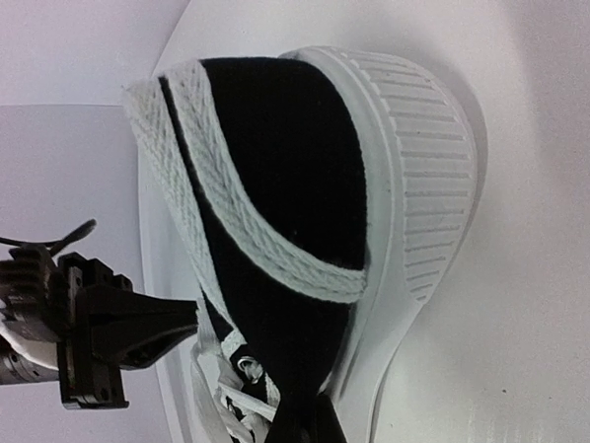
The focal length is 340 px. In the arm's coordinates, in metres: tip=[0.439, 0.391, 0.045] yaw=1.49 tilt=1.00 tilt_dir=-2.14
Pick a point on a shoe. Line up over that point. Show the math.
Shoe: pixel (314, 168)
Going straight down, the gripper lands at: (406, 365)
Error right in the picture ≈ 0.017 m (as if seen from straight overhead; perspective puts the point's pixel left of the landing spot)
Error up in the picture ≈ 0.069 m
Picture right, in the arm's axes = (cos(yaw), sin(yaw)) = (cos(1.49), sin(1.49)) = (0.081, 0.997)
Picture up, in the arm's axes = (-sin(yaw), cos(yaw)) = (-0.997, 0.081)
Move = error right × picture right + error up × picture up = 0.017 × (0.081, 0.997) + 0.069 × (-0.997, 0.081) = (-0.067, 0.023) m
New position = tip + move = (0.439, 0.391) + (-0.067, 0.023) = (0.372, 0.414) m
Distance to move = √((-0.067)² + 0.023²) = 0.071 m
Lined up before the move (within 0.02 m)? 0.071 ≥ 0.02, so no
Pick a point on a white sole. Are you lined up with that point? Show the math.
White sole: pixel (412, 128)
Going straight down, the gripper lands at: (406, 365)
Error right in the picture ≈ 0.024 m
Error up in the picture ≈ 0.080 m
Picture right, in the arm's axes = (cos(yaw), sin(yaw)) = (cos(1.49), sin(1.49)) = (0.081, 0.997)
Picture up, in the arm's axes = (-sin(yaw), cos(yaw)) = (-0.997, 0.081)
Move = error right × picture right + error up × picture up = 0.024 × (0.081, 0.997) + 0.080 × (-0.997, 0.081) = (-0.078, 0.030) m
New position = tip + move = (0.439, 0.391) + (-0.078, 0.030) = (0.361, 0.421) m
Distance to move = √((-0.078)² + 0.030²) = 0.084 m
Lined up (within 0.02 m)? 0.084 ≥ 0.02, so no
